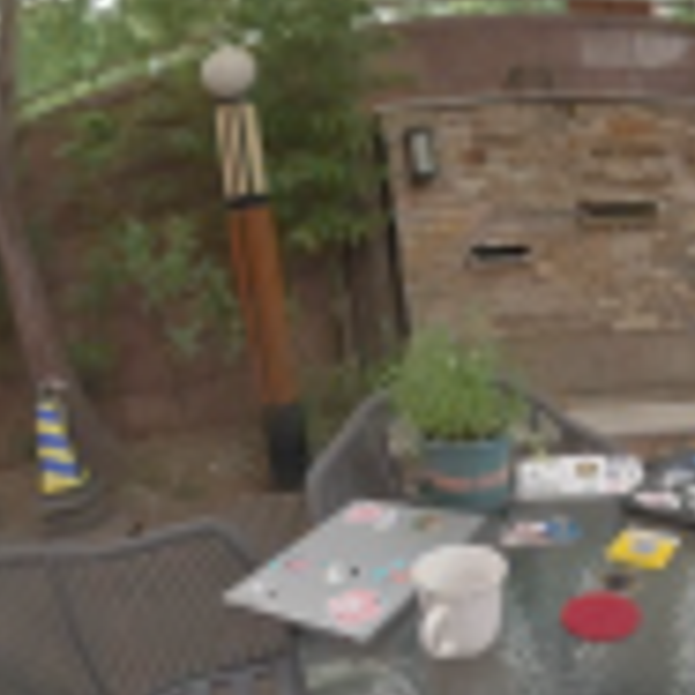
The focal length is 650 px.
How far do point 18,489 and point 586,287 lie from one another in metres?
3.643

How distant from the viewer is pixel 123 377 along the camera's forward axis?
3.769 metres

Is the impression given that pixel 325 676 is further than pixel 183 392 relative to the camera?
No

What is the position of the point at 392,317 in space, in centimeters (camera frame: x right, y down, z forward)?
(25.2, -18.0, 376.7)

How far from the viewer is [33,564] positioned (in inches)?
37.60

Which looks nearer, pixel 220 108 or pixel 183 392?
pixel 220 108

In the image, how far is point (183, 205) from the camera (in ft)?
11.410

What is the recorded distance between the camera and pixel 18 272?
313.4 centimetres

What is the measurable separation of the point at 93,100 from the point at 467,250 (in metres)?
2.334

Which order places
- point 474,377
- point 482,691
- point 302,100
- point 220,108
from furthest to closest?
point 302,100 > point 220,108 > point 474,377 > point 482,691

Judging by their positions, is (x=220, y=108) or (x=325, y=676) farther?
(x=220, y=108)

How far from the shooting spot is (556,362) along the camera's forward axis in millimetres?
3645

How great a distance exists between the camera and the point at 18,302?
124.63 inches

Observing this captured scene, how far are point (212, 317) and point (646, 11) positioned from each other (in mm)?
3243

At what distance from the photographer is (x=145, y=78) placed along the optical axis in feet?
11.038

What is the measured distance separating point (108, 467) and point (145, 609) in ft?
8.607

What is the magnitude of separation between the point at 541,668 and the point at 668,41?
4.043m

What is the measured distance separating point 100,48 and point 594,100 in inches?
110.20

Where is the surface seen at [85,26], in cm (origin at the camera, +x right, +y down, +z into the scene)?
(-153.0, -201.9, 328.2)

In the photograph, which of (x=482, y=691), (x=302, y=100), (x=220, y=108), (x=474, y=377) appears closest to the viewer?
(x=482, y=691)

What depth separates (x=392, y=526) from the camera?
89.0 centimetres

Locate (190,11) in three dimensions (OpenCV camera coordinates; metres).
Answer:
(-0.880, -1.955, 3.227)

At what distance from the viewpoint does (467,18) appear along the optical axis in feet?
11.518
